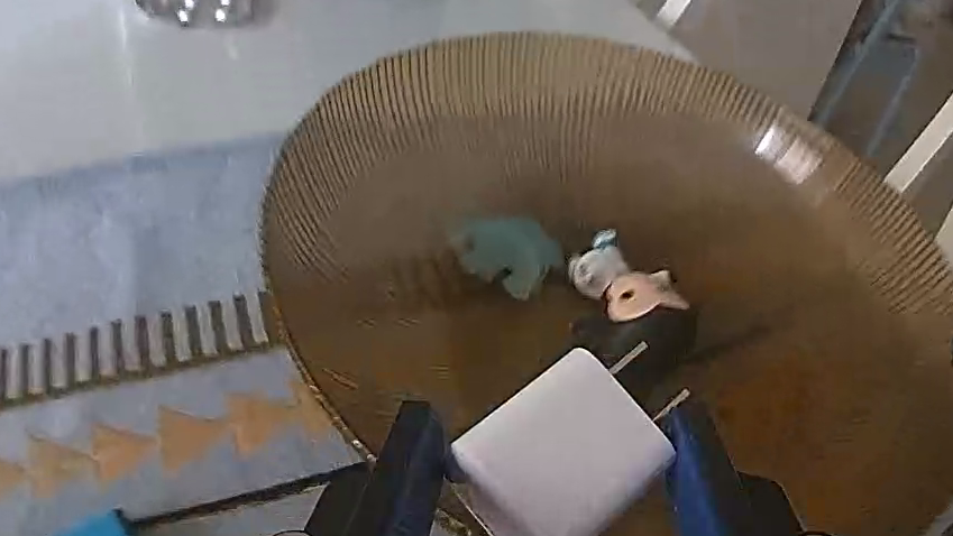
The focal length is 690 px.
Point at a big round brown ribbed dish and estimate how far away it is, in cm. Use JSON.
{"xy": [781, 167], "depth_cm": 31.7}
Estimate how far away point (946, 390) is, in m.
0.218
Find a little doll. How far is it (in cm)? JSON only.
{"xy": [635, 285], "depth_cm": 26.2}
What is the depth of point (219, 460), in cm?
20.5
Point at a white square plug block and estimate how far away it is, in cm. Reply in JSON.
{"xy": [557, 470], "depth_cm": 10.2}
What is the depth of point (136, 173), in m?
0.290
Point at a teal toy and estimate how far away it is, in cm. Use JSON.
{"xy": [501, 251], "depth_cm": 28.1}
